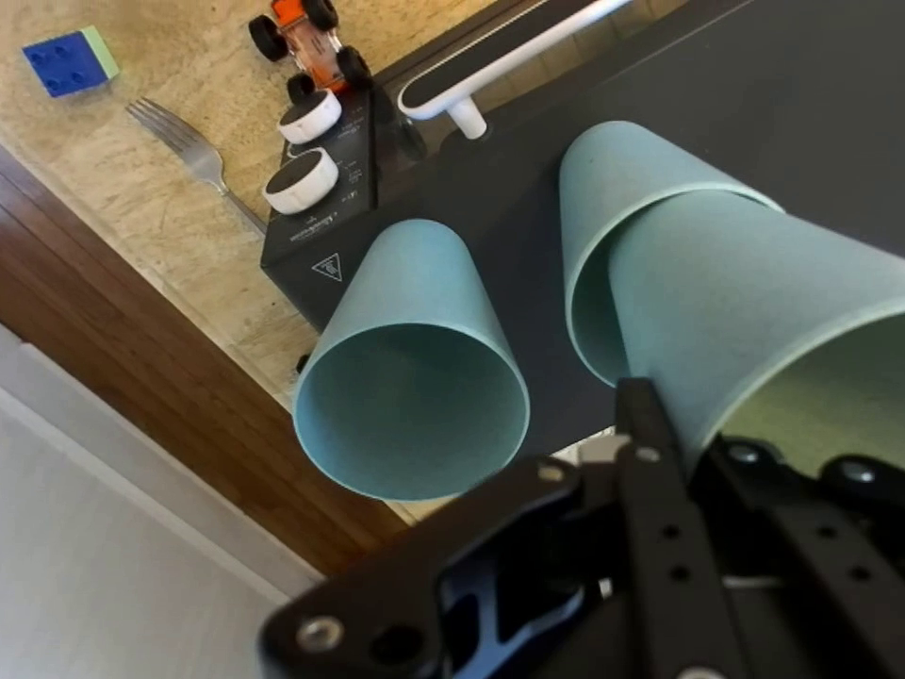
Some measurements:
Q1. To push the blue-and-green block located at x=73, y=62 off the farther of the photo's left and right edges, which side of it do I poke, right or left?
A. left
B. right
A1. A.

Q2. If the blue cup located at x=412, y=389 and the blue-and-green block located at x=73, y=62 were accidentally swapped, on which side of the blue cup would the blue-and-green block located at x=73, y=62 then be, left or right?
A. left
B. right
A2. B.

